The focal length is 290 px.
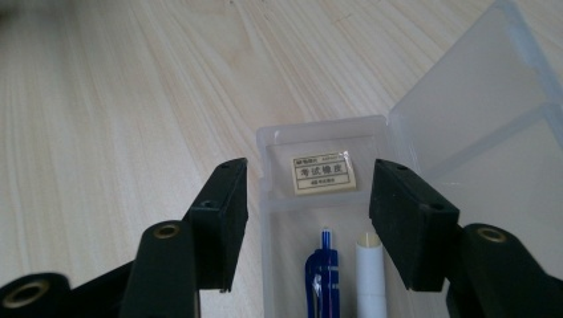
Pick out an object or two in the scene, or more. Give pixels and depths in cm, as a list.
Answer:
- blue pen [323, 272]: 13.5 cm
- lid [478, 113]: 10.0 cm
- labelled eraser [323, 174]: 15.4 cm
- white pen [371, 278]: 13.1 cm

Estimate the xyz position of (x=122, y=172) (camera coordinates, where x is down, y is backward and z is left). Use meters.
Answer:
(0.008, -0.177, 0.097)

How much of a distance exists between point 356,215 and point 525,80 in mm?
95

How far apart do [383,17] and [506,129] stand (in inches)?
6.07

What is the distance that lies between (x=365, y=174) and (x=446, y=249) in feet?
0.313

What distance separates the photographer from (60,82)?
0.211m

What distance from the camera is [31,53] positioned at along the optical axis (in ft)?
0.737

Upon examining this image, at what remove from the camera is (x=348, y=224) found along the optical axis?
0.154m

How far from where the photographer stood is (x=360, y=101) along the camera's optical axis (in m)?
0.184

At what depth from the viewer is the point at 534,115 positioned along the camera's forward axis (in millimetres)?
81

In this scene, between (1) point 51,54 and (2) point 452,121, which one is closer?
(2) point 452,121

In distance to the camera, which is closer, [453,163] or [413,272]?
[413,272]

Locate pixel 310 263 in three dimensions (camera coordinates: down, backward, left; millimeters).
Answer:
(50, -138, -14)

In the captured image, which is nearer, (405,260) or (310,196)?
(405,260)

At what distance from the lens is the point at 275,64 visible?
20.1 centimetres

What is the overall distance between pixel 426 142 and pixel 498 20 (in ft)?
0.175

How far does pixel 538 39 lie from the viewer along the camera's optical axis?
7.58 inches

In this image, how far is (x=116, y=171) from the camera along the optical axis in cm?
17.8
